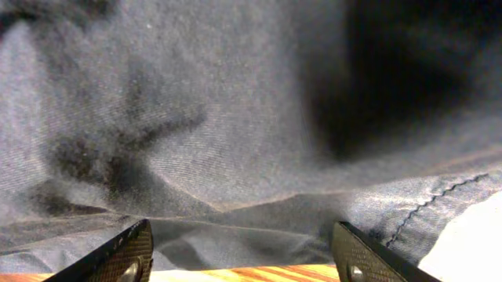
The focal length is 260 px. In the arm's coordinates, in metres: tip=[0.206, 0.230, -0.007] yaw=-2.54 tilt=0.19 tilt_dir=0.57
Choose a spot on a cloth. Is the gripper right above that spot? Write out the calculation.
Cloth: at (351, 98)
Going straight down, the gripper lands at: (252, 218)
Gap right in the image ~ 0.030 m
Gap up in the image ~ 0.052 m
Image right, in the arm's axes = (cos(yaw), sin(yaw)) = (cos(-2.54), sin(-2.54)) = (-0.824, -0.566)
Image up, in the arm's axes = (-sin(yaw), cos(yaw)) = (0.566, -0.824)
Move = gap right * image right + gap up * image up = 0.030 * (-0.824, -0.566) + 0.052 * (0.566, -0.824) = (0.005, -0.060) m
Target = tip + move = (0.206, 0.230) + (0.005, -0.060) = (0.211, 0.170) m
Length of the move = sqrt(0.005**2 + (-0.060)**2) = 0.060 m
Lined up (within 0.02 m)? 0.060 >= 0.02, so no
